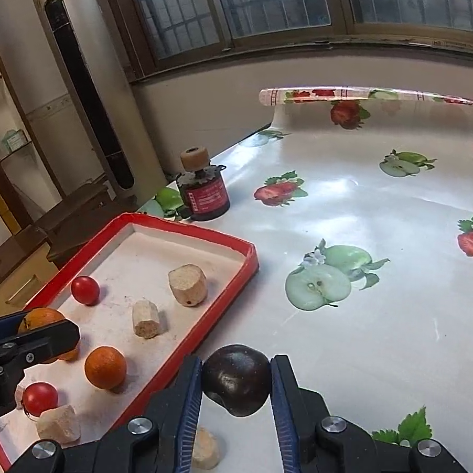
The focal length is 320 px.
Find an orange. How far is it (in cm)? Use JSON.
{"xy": [104, 364], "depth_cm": 23.9}
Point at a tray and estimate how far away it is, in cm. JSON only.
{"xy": [130, 257], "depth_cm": 37.5}
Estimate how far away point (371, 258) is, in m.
0.29
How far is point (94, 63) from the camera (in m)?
1.40
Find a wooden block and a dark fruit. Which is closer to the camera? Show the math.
Wooden block: pixel (188, 283), depth: about 28.1 cm
Dark fruit: pixel (235, 373), depth: about 11.5 cm
Compare the depths: 11.5 < 28.1
Closer to the camera: dark fruit
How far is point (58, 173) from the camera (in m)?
1.84
